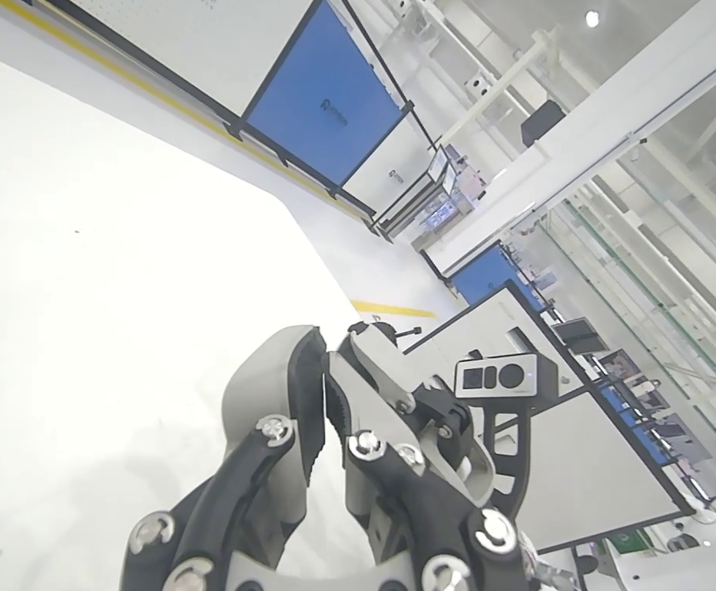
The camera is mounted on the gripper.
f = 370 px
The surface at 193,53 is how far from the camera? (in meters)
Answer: 1.988 meters
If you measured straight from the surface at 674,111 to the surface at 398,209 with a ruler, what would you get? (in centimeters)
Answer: 223.9 centimeters
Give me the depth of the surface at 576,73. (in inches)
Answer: 180.5 inches
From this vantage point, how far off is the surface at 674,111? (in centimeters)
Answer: 319.2 centimeters
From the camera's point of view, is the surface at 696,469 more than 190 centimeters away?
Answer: Yes
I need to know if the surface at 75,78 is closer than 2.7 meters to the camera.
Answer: Yes
